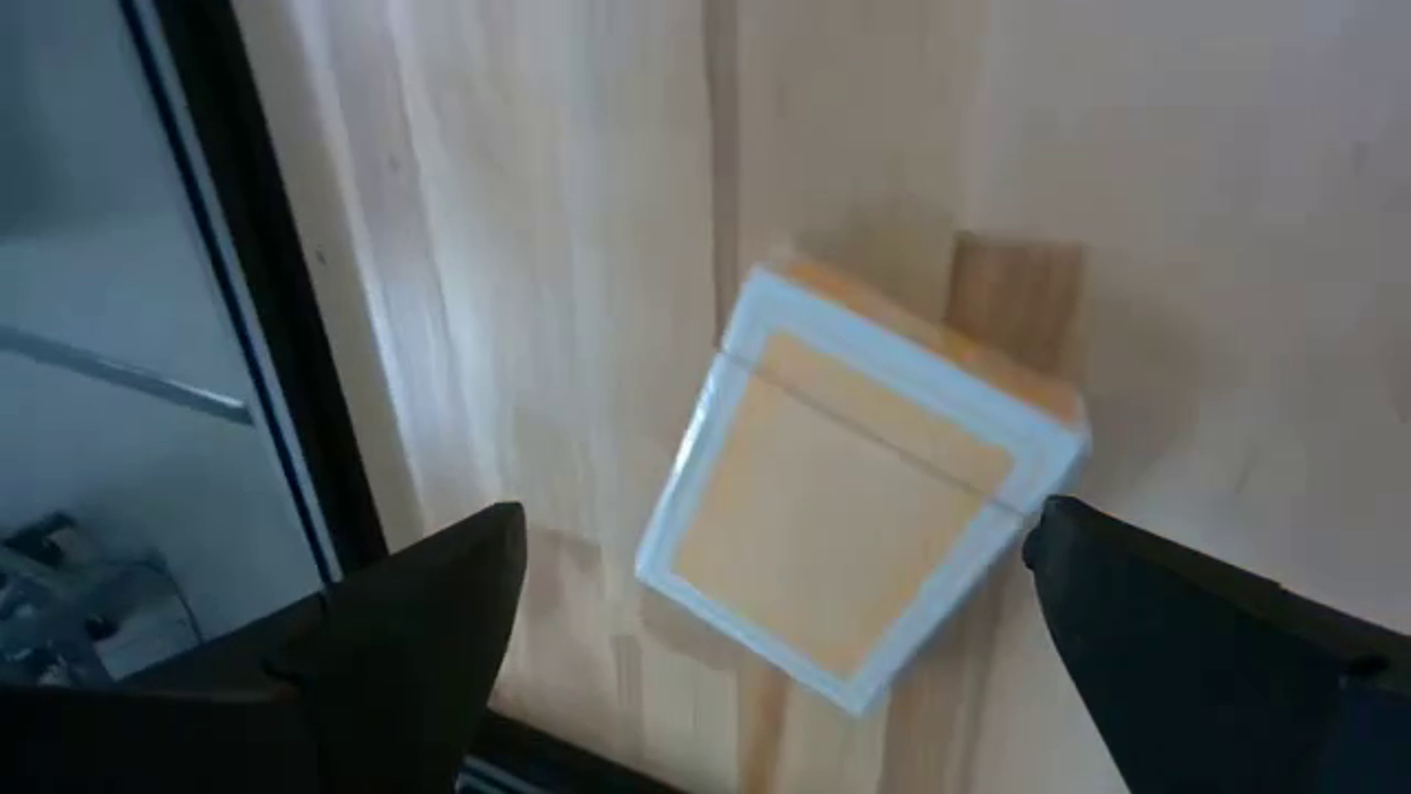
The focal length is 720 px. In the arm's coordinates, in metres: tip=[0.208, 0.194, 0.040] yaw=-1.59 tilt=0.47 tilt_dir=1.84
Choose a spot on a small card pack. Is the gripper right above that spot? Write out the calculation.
Small card pack: at (858, 486)
Where the gripper would land: (846, 425)
Error right in the image ≈ 0.003 m
Error up in the image ≈ -0.014 m
Image right, in the arm's axes = (cos(yaw), sin(yaw)) = (cos(-1.59), sin(-1.59)) = (-0.019, -1.000)
Image up, in the arm's axes = (-sin(yaw), cos(yaw)) = (1.000, -0.019)
Move = error right · image right + error up · image up = 0.003 · (-0.019, -1.000) + (-0.014) · (1.000, -0.019) = (-0.014, -0.003) m
New position = tip + move = (0.208, 0.194) + (-0.014, -0.003) = (0.194, 0.191) m
Distance to move = √((-0.014)² + (-0.003)²) = 0.014 m
Lined up (within 0.02 m)? 0.014 < 0.02, so yes
